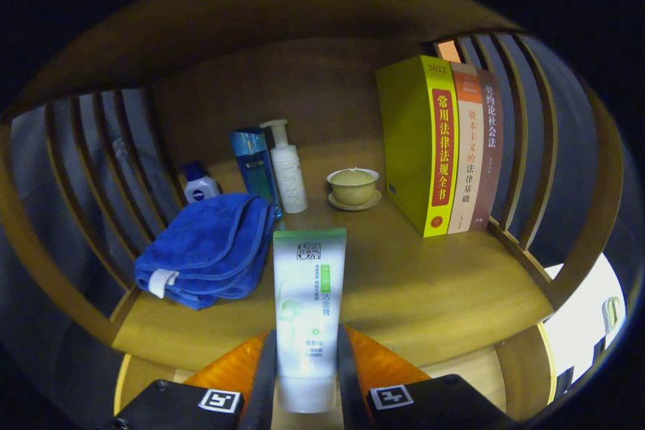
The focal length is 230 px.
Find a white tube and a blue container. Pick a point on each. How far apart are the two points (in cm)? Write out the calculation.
White tube: pixel (308, 249), depth ≈ 13.0 cm
Blue container: pixel (247, 138), depth ≈ 31.0 cm
Offset across the image ≈ 19.9 cm
Depth offset = 31.0 − 13.0 = 18.0 cm
Straight-line distance = √(offset across the image² + depth offset²) = √(19.9² + 18.0²) = 26.8 cm
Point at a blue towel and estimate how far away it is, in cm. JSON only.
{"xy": [209, 247], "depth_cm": 25.5}
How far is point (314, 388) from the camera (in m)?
0.106
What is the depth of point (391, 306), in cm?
21.5
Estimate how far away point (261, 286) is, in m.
0.271
